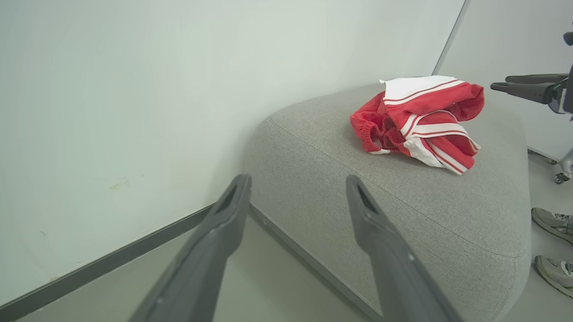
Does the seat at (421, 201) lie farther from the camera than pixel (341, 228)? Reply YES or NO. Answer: NO
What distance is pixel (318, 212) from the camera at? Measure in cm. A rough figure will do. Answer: about 45 centimeters
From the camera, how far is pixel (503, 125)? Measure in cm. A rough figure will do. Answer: about 68 centimeters
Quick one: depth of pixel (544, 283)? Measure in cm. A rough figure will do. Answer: about 64 centimeters
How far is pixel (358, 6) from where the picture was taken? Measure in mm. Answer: about 668 millimeters
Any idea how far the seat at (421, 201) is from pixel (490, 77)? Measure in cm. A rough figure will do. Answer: about 138 centimeters
